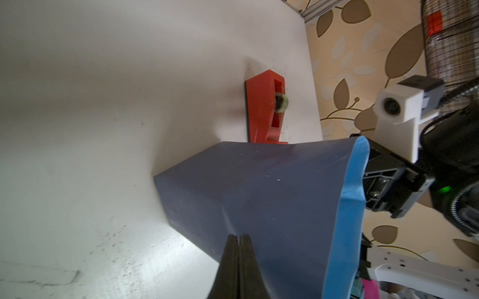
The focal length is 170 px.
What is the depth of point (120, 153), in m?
0.196
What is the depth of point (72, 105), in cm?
17.1
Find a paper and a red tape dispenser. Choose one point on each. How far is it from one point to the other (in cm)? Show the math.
Paper: pixel (272, 193), depth ≈ 11.9 cm
Red tape dispenser: pixel (261, 111), depth ≈ 33.2 cm
Difference across the image ≈ 10.2 cm
Depth difference = 33.2 − 11.9 = 21.3 cm
Total distance = √(difference across the image² + depth difference²) = √(10.2² + 21.3²) = 23.6 cm
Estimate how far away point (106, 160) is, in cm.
18.6
